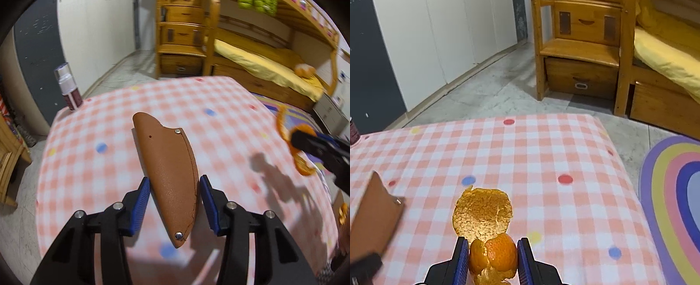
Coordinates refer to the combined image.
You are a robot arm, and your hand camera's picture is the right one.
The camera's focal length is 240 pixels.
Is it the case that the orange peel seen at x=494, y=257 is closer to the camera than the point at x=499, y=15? yes
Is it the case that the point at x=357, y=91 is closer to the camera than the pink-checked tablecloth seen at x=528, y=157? no
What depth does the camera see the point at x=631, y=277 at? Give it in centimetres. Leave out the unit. 14.7
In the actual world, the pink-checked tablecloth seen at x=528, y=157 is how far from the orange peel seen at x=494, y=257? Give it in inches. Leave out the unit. 6.7
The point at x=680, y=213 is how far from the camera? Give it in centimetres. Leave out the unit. 67.3
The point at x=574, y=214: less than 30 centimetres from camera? yes
